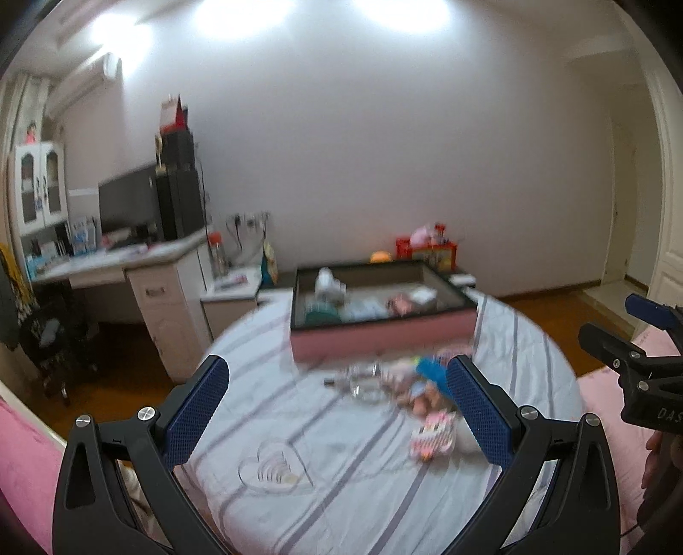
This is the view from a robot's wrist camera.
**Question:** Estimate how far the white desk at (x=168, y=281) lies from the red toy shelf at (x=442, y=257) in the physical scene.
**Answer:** 141.0 cm

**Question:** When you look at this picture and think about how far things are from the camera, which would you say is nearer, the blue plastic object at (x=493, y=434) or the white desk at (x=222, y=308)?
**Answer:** the blue plastic object

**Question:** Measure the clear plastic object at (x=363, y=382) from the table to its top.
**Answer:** 1.7 cm

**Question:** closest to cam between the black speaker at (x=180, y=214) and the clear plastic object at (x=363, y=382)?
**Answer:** the clear plastic object

